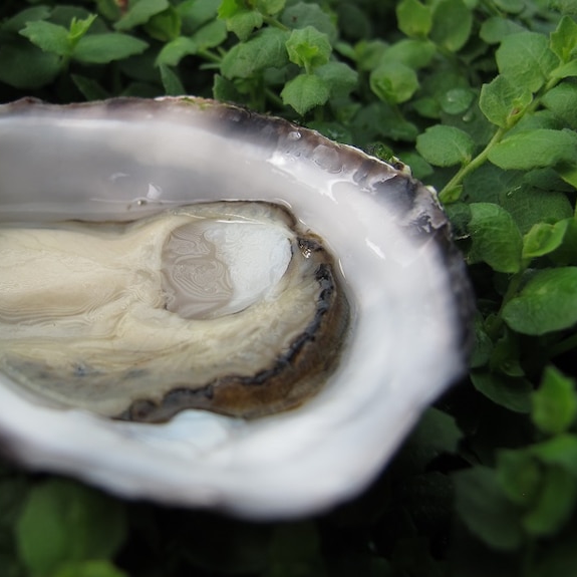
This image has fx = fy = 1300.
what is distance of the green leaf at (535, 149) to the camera 0.168 m, roughly.
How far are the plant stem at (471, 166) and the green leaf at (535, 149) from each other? Straight line: 0.011 m.
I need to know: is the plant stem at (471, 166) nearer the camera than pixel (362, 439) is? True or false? False
